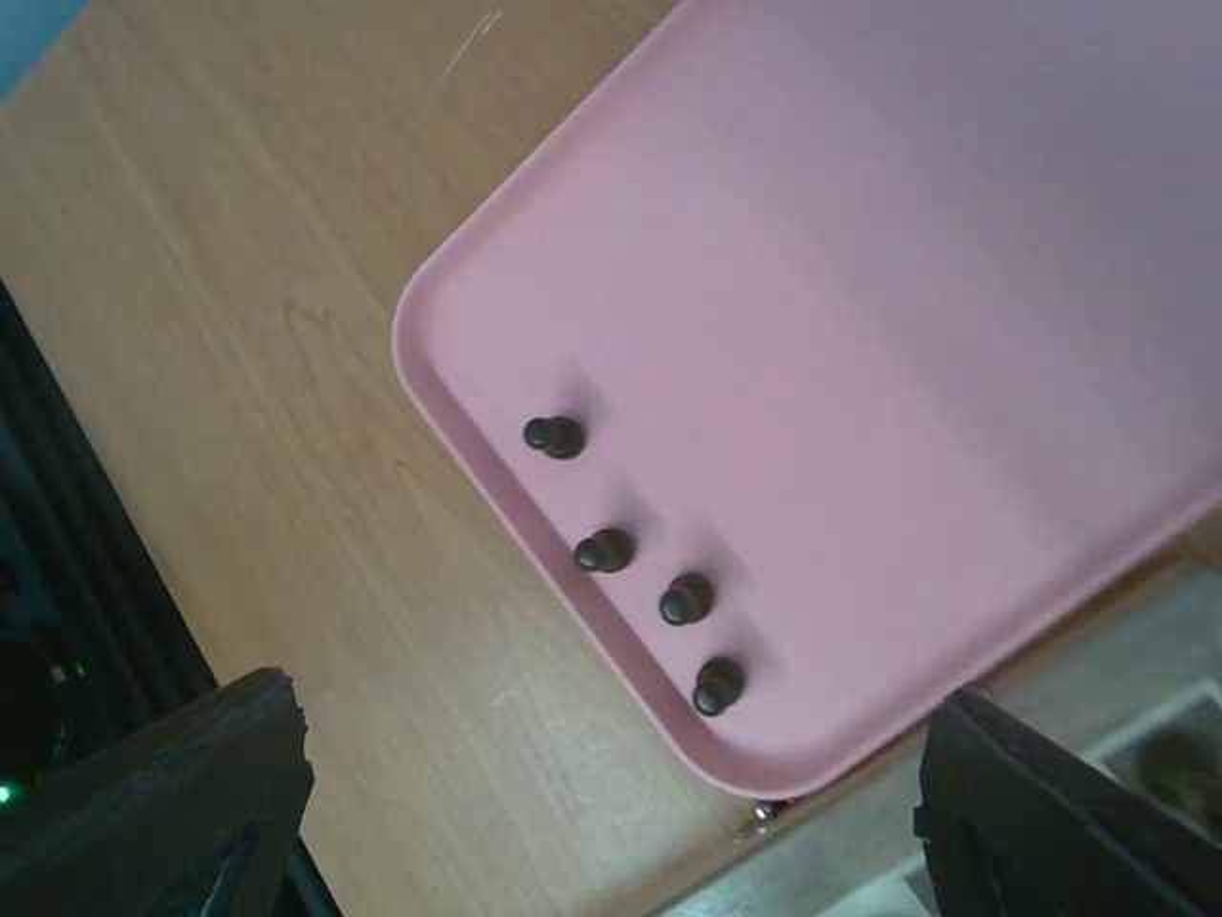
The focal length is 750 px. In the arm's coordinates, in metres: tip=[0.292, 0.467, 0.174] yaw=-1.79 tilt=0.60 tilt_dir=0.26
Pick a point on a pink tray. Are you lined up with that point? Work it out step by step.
Pink tray: pixel (860, 272)
Going straight down, the gripper lands at: (764, 597)
Gap right in the picture ≈ 0.030 m
Gap up in the picture ≈ 0.104 m
Picture right, in the arm's axes = (cos(yaw), sin(yaw)) = (cos(-1.79), sin(-1.79)) = (-0.217, -0.976)
Picture up, in the arm's axes = (-sin(yaw), cos(yaw)) = (0.976, -0.217)
Move = gap right × picture right + gap up × picture up = 0.030 × (-0.217, -0.976) + 0.104 × (0.976, -0.217) = (0.095, -0.052) m
Goal = tip + move = (0.292, 0.467) + (0.095, -0.052) = (0.387, 0.415) m
Distance to move = √(0.095² + (-0.052)²) = 0.108 m
Lined up (within 0.02 m)? 0.108 ≥ 0.02, so no
